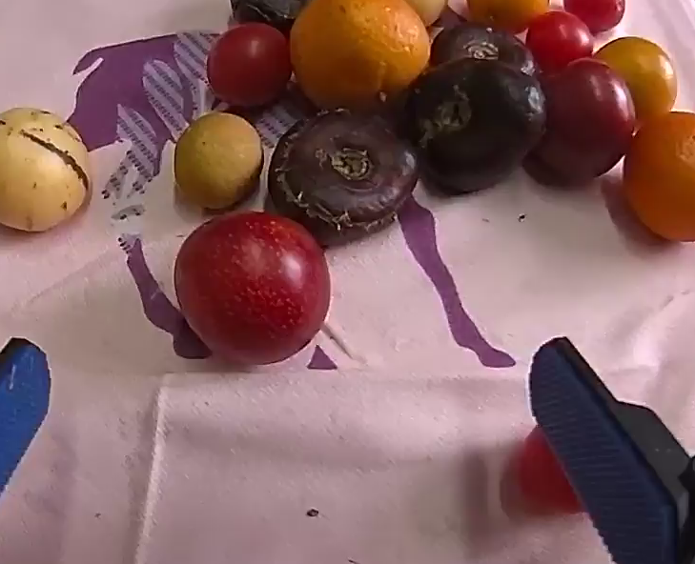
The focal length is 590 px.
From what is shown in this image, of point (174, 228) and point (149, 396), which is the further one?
point (174, 228)

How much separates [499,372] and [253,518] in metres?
0.076

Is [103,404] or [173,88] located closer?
[103,404]

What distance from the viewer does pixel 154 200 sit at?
0.580 feet

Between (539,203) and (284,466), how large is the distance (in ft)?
0.387

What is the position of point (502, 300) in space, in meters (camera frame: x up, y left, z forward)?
(-0.006, -0.047, 0.173)

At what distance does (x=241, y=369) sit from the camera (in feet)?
0.509

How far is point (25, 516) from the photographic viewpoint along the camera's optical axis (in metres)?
0.127

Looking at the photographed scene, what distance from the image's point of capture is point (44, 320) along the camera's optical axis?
154 millimetres

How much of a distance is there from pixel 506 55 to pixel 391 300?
0.102 m

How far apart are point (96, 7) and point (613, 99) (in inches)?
8.26

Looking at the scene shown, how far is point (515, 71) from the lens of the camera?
17.0 cm

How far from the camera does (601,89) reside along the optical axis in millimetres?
172

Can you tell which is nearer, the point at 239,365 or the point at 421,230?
the point at 239,365

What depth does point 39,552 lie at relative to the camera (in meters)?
0.123

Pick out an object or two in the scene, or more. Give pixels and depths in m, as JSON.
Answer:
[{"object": "red plum", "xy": [254, 288], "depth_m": 0.132}, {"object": "small red tomato", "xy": [529, 473], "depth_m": 0.145}]

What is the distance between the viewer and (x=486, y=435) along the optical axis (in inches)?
5.96

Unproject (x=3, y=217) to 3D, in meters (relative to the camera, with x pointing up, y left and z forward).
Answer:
(0.016, 0.101, 0.151)
